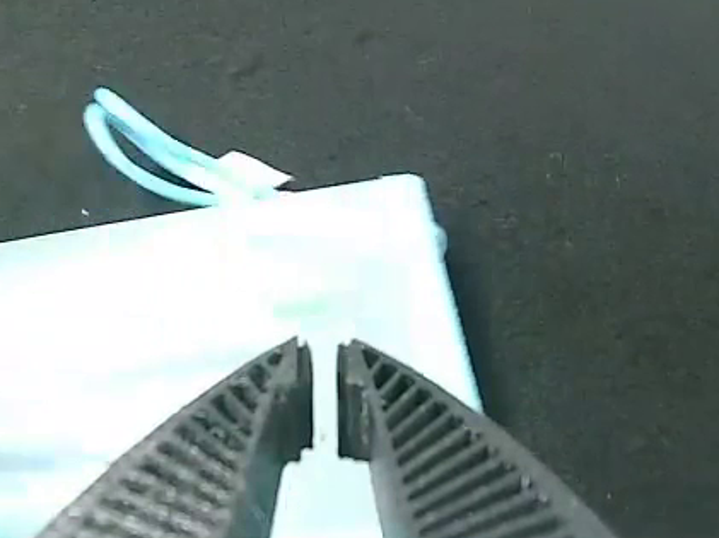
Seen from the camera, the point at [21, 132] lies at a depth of 325mm.
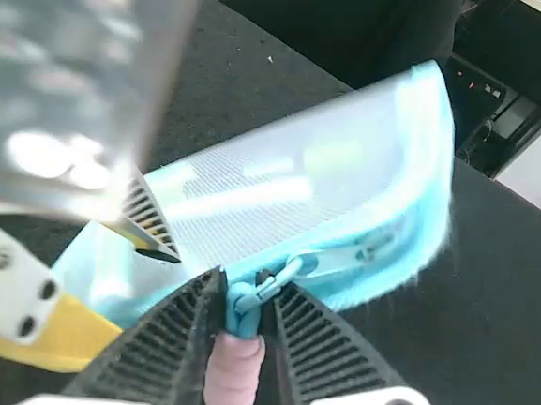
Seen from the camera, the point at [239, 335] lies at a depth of 126mm.
